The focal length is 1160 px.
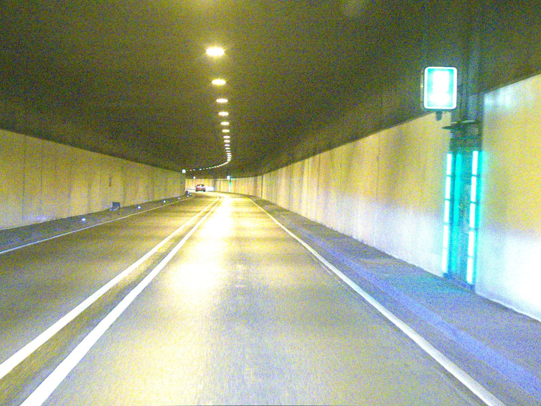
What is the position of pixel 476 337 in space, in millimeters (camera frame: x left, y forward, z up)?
(-2028, 11459, -1318)

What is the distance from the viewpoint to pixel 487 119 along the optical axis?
15.6m

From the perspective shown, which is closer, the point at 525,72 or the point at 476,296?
the point at 525,72

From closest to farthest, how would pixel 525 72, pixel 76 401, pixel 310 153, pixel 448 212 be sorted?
pixel 76 401
pixel 525 72
pixel 448 212
pixel 310 153

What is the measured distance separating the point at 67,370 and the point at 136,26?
57.1 ft

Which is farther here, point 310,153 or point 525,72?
point 310,153

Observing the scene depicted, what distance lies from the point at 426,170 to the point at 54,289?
740cm

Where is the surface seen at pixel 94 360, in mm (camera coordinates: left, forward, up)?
(1529, 10021, -1358)

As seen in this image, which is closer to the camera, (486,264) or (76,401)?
(76,401)

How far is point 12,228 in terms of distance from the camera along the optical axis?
3188 cm

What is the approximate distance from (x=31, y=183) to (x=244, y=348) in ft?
80.8

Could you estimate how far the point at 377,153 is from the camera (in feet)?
93.8

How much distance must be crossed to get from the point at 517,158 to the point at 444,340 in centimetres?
278

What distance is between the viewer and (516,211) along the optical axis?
44.7ft

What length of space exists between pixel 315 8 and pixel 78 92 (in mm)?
20113

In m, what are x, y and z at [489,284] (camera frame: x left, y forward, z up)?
(-2.78, 14.77, -1.03)

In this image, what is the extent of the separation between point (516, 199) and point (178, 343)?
4.75 metres

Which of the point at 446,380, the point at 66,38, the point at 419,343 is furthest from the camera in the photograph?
the point at 66,38

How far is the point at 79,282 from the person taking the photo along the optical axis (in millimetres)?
17679

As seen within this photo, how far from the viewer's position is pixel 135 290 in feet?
54.6

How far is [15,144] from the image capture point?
31.8 m

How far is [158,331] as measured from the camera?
1225 cm

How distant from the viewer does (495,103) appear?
49.4 feet
